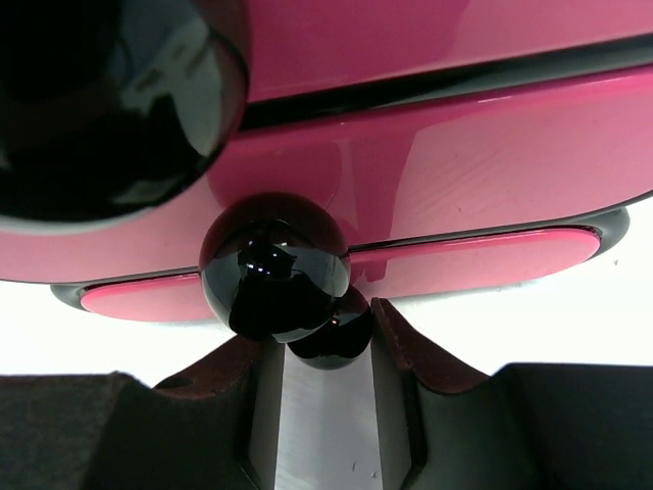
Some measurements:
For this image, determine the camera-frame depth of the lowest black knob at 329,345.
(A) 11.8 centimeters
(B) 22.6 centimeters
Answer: A
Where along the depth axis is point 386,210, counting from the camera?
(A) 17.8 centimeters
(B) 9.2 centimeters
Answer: B
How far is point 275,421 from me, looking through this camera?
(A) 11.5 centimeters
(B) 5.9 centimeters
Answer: A
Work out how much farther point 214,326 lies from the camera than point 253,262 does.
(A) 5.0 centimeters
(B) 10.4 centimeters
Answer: B
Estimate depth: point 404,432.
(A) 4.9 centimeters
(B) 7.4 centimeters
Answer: B
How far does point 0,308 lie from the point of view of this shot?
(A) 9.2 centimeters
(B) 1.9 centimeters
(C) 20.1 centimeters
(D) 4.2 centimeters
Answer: C
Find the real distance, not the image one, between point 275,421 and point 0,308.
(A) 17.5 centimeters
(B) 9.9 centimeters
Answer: A
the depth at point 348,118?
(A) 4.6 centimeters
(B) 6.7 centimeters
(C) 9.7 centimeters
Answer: B
